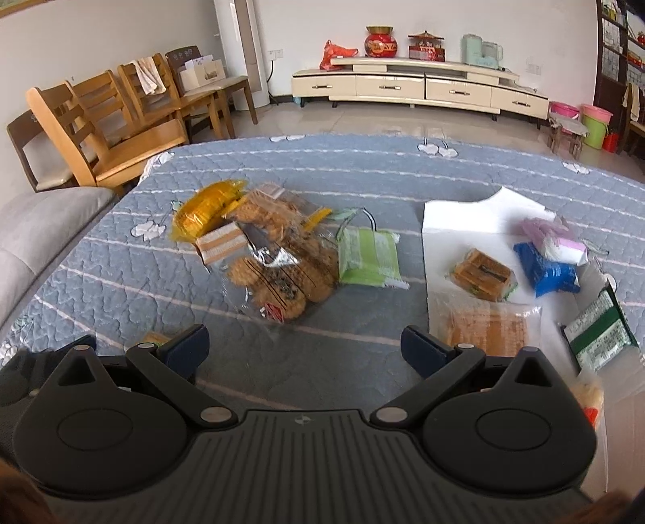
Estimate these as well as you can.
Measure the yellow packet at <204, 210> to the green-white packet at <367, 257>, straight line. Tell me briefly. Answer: Just about 18.0 cm.
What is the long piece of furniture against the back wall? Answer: A low cream cabinet with drawers
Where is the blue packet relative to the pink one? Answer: The blue packet is next to the pink one, just below it in the picture.
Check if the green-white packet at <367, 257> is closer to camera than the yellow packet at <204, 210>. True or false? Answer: True
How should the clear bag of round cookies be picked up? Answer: Gently, without crushing them
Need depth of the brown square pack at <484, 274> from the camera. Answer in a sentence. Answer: Its depth is about 21.9 cm.
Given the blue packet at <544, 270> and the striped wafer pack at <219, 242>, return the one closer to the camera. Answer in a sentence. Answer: The blue packet is in front.
